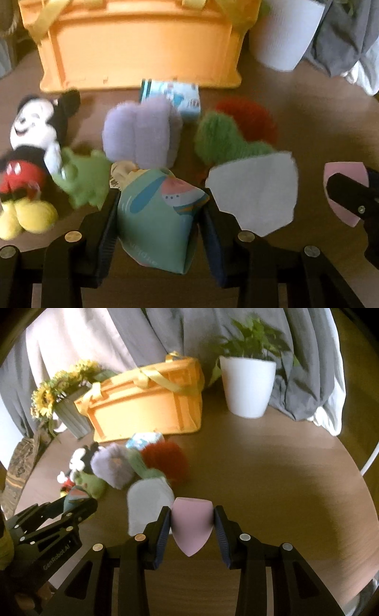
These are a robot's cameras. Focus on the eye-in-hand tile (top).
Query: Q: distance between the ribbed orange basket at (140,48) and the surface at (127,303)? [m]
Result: Around 0.267 meters, point to point.
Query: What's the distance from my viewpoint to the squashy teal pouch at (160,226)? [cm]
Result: Depth: 9.3 centimeters.
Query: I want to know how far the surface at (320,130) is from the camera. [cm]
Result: Its depth is about 30.0 centimeters.
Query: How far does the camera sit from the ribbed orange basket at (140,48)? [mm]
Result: It's 250 millimeters away.
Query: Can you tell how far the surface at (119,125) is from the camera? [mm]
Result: Somewhere near 173 millimeters.
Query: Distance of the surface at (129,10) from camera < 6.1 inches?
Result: no
